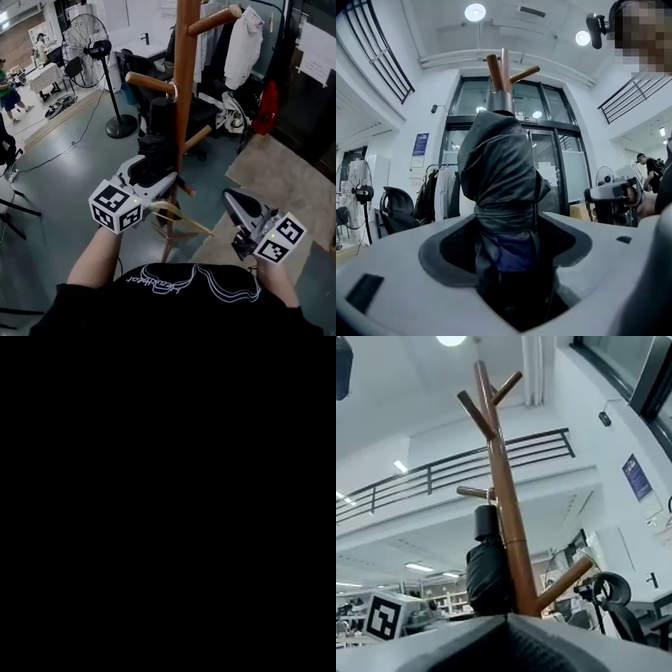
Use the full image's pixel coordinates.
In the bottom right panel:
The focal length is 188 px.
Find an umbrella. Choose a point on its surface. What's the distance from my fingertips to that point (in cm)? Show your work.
Where the fingertips would meet: pixel (496, 613), depth ≈ 10.7 cm
Umbrella: pixel (484, 571), depth ≈ 23.0 cm
Ahead = object depth − fingertip depth = 23.0 − 10.7 = 12.3 cm
Right of the fingertips ≈ -2.3 cm
Down from the fingertips ≈ 0.6 cm
Total distance = √(ahead² + right² + down²) = √(12.3² + (-2.3)² + 0.6²) = 12.5 cm
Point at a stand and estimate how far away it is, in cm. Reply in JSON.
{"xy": [502, 508], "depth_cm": 27.0}
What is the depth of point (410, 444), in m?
3.614
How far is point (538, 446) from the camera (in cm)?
307.4
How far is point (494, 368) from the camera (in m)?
3.254
